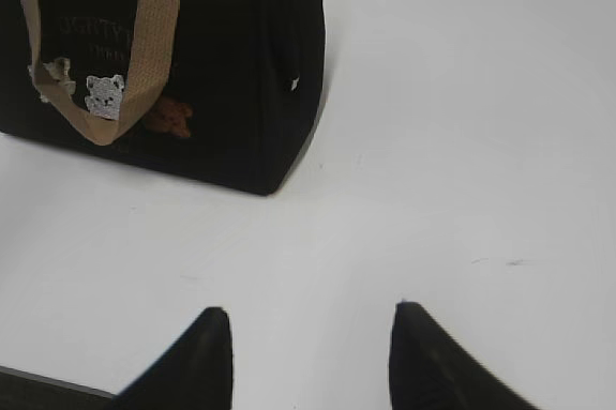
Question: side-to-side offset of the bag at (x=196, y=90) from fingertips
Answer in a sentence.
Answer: To be in line with the bag at (x=196, y=90), the fingertips should slide 0.076 m left.

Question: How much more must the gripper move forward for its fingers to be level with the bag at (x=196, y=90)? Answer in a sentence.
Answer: Looking down the gripper's axis, the fingertips are behind the bag at (x=196, y=90) by 0.274 m.

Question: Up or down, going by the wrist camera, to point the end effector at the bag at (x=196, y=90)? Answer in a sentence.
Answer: In this camera frame, the fingers aim at the bag at (x=196, y=90) once they move up.

